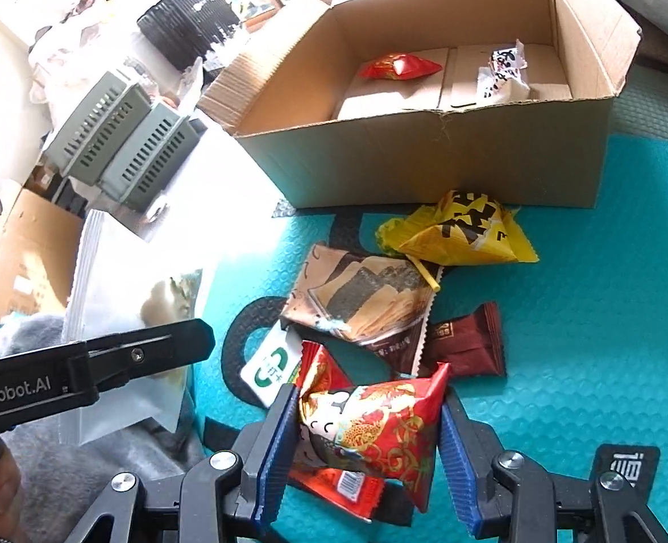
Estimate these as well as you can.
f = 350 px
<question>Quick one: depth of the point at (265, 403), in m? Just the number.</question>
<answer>0.217</answer>
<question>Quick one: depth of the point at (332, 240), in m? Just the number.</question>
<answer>0.255</answer>
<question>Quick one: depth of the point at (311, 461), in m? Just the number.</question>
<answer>0.105</answer>
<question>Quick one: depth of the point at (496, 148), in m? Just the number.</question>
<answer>0.160</answer>
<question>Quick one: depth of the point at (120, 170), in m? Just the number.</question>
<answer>1.169</answer>
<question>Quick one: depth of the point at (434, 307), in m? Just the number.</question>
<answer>0.196</answer>
